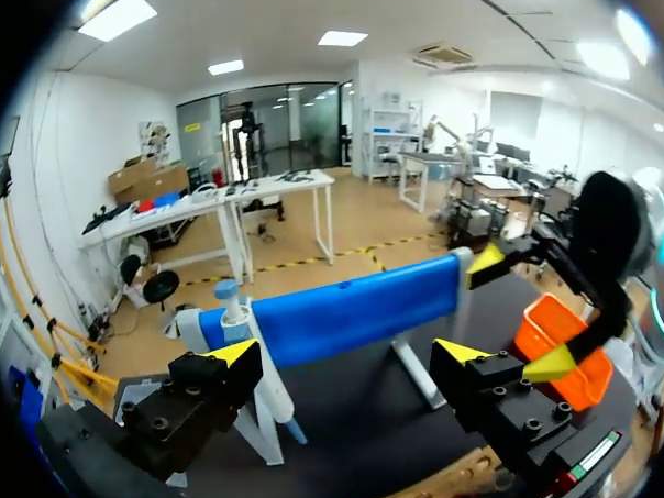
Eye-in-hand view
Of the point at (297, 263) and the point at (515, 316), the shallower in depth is the point at (515, 316).
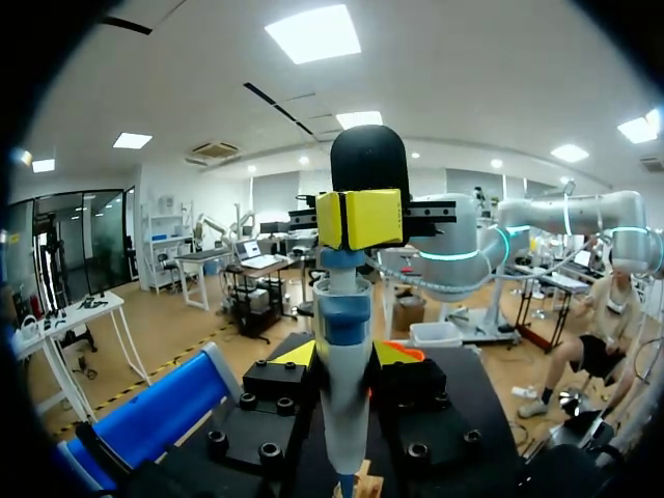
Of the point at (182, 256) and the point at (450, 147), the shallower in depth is the point at (182, 256).
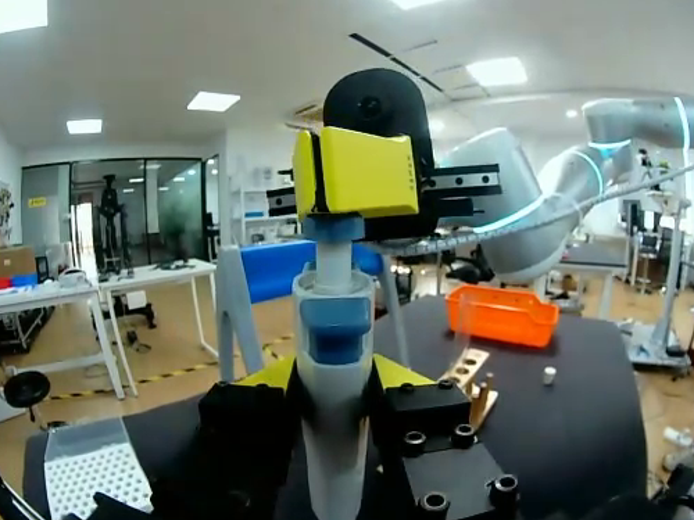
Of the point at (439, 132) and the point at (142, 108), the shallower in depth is the point at (142, 108).
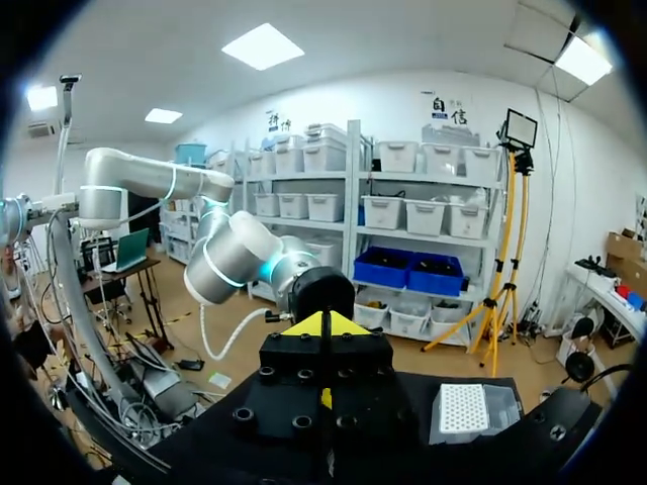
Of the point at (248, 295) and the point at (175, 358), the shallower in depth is the point at (175, 358).
